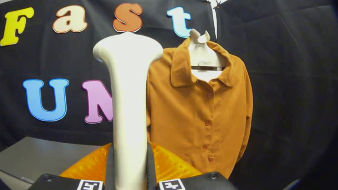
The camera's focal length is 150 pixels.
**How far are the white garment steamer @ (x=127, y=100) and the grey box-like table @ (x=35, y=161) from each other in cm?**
It comes to 51.8 cm.

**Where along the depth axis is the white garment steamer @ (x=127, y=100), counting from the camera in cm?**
It's about 13.0 cm away.

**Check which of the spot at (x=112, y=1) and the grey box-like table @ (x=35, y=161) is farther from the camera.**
Farther: the spot at (x=112, y=1)

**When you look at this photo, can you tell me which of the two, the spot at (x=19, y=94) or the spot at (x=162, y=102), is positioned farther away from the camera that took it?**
I think the spot at (x=19, y=94).

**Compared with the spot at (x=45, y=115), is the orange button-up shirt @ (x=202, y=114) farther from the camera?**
no

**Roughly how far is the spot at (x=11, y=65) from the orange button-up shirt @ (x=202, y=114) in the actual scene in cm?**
Just about 112.5 cm.

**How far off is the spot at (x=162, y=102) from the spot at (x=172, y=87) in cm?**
5.8 cm

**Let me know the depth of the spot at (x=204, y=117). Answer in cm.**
I'd say 45.5 cm.

